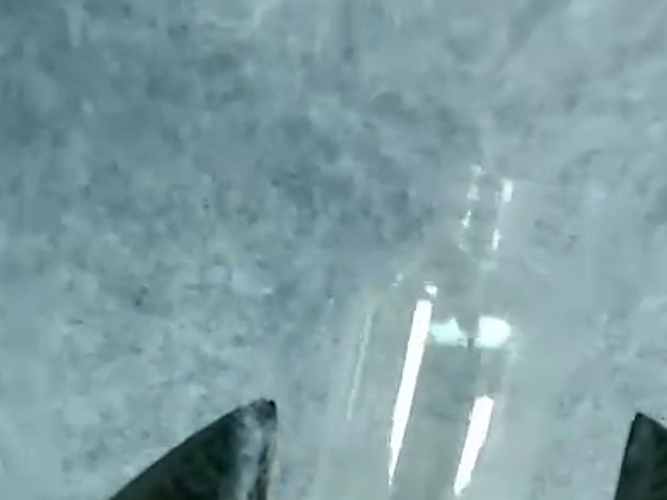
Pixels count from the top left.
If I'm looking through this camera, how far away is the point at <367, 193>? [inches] 6.3 inches.
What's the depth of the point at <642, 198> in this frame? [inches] 6.3 inches.
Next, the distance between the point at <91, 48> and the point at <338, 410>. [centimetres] 9.0 centimetres.
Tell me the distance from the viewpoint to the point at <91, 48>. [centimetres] 15.2 centimetres.
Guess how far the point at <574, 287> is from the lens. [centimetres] 16.4 centimetres.
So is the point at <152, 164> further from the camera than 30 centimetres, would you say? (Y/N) N.
